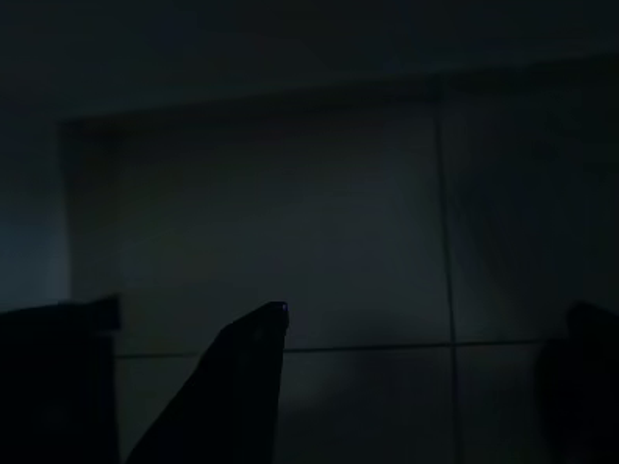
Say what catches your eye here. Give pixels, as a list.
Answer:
- tiled floor (350, 264)

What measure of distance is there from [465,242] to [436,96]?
0.158 meters

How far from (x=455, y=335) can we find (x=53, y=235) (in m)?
0.426

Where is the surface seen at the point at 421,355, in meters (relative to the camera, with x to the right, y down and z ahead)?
(0.120, 0.132, 0.662)

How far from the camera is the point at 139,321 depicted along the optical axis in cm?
79.0

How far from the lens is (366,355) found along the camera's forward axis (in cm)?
68.1

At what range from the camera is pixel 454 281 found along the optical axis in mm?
652

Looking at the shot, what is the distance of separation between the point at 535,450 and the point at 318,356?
0.252 m

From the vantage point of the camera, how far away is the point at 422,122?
665 millimetres

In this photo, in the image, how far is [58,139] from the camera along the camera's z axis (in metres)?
0.687

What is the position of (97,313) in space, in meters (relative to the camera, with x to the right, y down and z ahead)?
(-0.229, 0.089, 0.713)

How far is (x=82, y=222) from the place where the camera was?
0.738 metres

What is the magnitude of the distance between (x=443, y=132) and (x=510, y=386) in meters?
0.277

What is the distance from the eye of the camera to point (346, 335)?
0.690 m

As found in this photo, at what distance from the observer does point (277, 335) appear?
9.9 centimetres
